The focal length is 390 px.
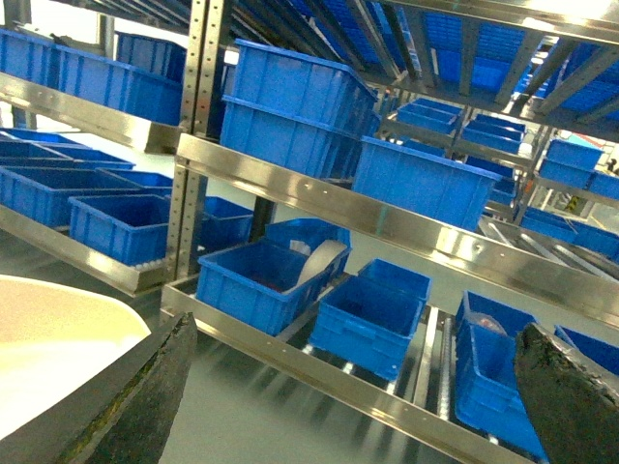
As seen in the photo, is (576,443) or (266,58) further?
(266,58)

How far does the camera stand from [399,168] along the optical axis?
1.025 meters

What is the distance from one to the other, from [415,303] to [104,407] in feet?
5.391

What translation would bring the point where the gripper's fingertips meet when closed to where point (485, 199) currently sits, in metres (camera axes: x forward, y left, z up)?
(0.860, -0.411, 0.124)

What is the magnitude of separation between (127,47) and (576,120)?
1764 millimetres

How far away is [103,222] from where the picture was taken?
1546 mm

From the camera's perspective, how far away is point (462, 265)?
0.997 m

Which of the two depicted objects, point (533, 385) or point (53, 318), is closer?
point (533, 385)

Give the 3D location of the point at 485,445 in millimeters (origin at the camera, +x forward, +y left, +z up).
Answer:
(1130, -496, -604)

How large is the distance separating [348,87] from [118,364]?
1.136 m

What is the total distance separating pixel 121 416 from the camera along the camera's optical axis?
71 mm

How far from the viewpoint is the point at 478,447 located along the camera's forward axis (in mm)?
1139

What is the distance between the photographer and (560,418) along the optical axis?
0.269 ft

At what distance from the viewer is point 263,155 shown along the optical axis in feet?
3.916

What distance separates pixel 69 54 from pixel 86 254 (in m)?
0.750

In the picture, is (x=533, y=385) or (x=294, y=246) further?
(x=294, y=246)

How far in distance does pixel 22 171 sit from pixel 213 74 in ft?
3.825

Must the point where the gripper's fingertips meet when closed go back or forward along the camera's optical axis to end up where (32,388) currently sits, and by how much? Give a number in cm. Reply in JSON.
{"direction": "forward", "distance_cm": 13.2}

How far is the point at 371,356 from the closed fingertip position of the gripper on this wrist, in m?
1.282

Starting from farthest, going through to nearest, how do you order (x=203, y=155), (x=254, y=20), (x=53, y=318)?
(x=254, y=20), (x=203, y=155), (x=53, y=318)

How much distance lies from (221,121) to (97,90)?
17.52 inches

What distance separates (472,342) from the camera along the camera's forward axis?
1382 millimetres

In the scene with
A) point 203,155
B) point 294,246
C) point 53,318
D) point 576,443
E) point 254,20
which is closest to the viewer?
point 576,443

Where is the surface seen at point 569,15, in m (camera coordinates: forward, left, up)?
(0.818, -0.537, 0.478)

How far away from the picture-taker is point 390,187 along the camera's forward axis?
1.043m

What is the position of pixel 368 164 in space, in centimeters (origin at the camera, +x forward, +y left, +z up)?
(104.5, -14.2, 20.3)

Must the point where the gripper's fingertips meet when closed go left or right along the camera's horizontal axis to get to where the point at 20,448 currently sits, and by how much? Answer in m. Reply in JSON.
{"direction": "left", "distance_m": 0.053}
